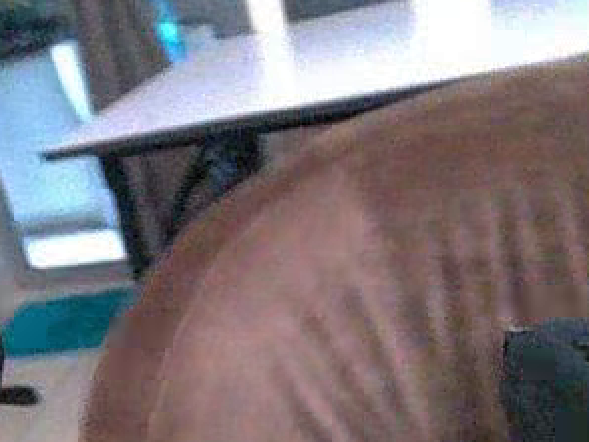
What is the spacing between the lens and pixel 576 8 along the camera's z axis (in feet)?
3.39

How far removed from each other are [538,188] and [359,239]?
0.501 feet

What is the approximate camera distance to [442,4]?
1.29m

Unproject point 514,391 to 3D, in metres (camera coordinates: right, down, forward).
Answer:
(0.028, 0.022, 0.106)

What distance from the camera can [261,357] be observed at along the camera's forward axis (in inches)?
26.29

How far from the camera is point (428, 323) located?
2.360 feet

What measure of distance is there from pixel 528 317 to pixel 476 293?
0.149ft

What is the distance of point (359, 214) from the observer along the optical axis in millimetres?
735

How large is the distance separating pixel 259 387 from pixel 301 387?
0.04 metres

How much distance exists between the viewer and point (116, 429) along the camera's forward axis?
2.026ft

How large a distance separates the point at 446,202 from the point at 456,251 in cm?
4.4

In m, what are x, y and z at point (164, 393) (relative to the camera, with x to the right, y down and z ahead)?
(-0.101, 0.135, 0.625)

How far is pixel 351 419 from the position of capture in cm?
69.8

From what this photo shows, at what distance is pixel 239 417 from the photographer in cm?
64.3

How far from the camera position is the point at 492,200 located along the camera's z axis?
2.381ft

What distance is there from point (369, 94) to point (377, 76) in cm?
7.0

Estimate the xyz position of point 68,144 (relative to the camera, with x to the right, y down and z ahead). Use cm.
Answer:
(-28.5, -9.7, 101.3)

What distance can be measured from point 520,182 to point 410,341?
0.16 metres
